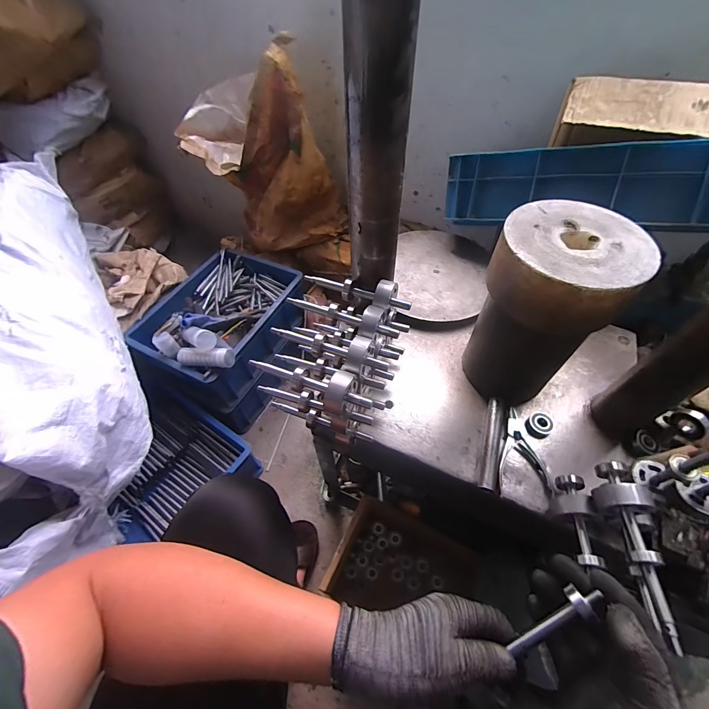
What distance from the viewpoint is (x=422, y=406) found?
0.522m

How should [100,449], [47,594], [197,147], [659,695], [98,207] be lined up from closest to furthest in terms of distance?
[659,695]
[47,594]
[100,449]
[197,147]
[98,207]

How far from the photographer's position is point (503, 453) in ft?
1.535

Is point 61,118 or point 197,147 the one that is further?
point 61,118

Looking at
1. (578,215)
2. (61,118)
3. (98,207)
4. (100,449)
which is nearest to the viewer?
(578,215)

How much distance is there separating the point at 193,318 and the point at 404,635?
2.458 ft

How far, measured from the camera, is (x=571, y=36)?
2.107 feet

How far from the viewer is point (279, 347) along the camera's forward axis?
974 mm

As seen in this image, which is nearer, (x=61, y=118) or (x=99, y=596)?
(x=99, y=596)

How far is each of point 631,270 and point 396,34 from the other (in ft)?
0.963

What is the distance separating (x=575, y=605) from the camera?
0.273 m

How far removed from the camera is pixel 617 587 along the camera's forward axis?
0.918ft

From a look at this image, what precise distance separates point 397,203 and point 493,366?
253mm

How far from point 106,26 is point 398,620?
5.453ft

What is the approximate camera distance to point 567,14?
625 mm

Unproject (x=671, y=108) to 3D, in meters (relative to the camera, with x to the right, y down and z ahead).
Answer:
(0.478, -0.370, 0.504)

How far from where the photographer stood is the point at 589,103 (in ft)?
1.753

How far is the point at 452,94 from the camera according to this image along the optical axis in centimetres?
80.2

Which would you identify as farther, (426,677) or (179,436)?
(179,436)

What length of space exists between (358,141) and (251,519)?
42.0 centimetres

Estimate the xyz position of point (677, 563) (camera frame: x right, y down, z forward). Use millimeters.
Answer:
(506, 328, 524)

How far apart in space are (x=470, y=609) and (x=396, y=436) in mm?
226

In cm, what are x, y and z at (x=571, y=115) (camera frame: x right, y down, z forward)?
(34.8, -38.3, 53.7)
